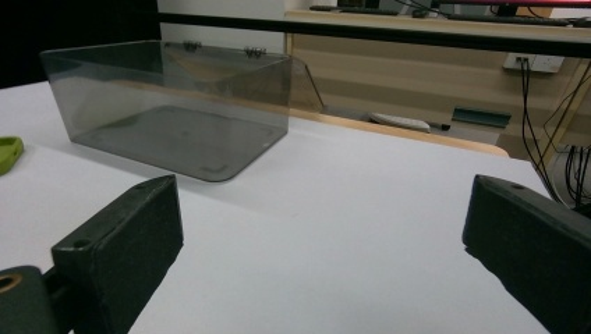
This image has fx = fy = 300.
Of point (285, 145) and point (478, 288), the one farther from the camera is point (285, 145).
Point (285, 145) and point (476, 96) sit about 118 cm from each other.
Seen from the camera, point (448, 21) lies at a depth of 116 cm.
Between point (476, 96) and point (29, 163), the greater distance from the camera belongs to point (476, 96).
Measured from the camera, point (494, 110) is 123 cm away.
The distance between the lens and point (488, 252) is 9 cm.
In the real scene, point (29, 163) and point (478, 288) are separated by 41 cm, point to point.
